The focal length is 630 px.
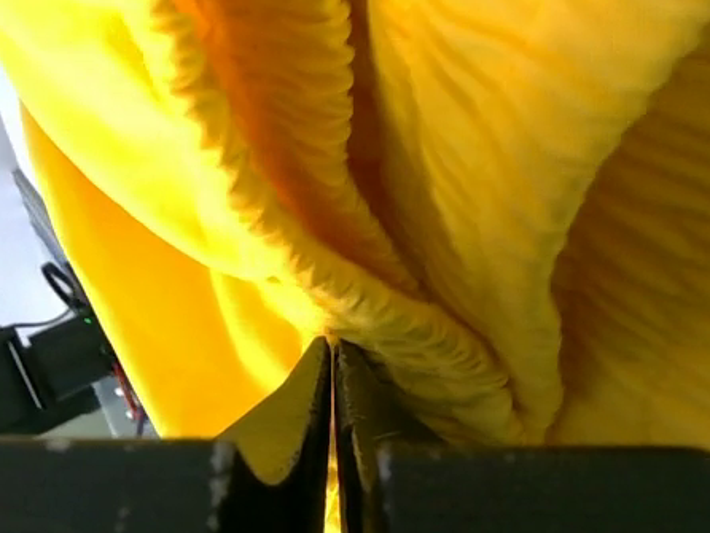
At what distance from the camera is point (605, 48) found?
9.8 cm

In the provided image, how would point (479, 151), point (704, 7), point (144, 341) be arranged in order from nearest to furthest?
point (704, 7), point (479, 151), point (144, 341)

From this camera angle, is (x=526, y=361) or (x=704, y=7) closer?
(x=704, y=7)

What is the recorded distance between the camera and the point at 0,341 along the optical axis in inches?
19.78

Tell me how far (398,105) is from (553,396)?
0.227 ft

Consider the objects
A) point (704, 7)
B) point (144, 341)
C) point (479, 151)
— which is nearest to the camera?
point (704, 7)

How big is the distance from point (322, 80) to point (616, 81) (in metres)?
0.061

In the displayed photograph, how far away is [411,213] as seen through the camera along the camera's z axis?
0.452 ft

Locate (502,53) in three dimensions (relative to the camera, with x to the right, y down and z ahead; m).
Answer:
(0.025, -0.036, 0.109)

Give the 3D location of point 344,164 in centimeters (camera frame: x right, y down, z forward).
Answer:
(-0.2, -2.3, 14.1)

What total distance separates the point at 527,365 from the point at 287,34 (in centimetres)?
8.5

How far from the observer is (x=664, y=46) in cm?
9.4

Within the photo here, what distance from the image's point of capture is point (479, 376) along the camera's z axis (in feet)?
0.435

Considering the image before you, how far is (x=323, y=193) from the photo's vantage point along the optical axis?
0.469ft

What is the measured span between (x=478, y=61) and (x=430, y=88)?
0.040ft

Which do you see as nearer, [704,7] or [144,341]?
[704,7]

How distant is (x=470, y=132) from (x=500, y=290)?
3.0 cm

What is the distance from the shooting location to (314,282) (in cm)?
13.5

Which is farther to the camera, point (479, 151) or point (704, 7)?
point (479, 151)

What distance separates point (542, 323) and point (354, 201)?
4.8 cm

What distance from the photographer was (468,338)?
0.131 meters

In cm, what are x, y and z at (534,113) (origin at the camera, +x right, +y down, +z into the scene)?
(3.0, -2.6, 10.8)

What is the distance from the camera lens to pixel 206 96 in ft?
0.438
